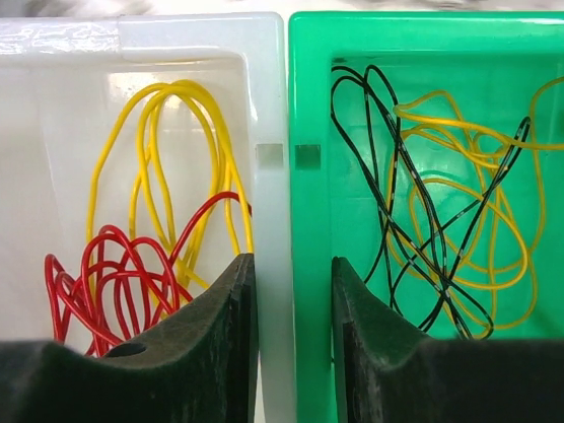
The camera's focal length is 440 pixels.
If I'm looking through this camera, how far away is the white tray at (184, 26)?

about 4.2 inches

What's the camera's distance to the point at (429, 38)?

about 4.1 inches

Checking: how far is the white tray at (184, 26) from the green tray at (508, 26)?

about 3.1 inches

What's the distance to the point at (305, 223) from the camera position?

about 4.6 inches

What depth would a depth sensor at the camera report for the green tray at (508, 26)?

about 4.0 inches

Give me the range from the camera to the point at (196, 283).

about 8.0 inches

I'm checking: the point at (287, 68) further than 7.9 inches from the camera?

no

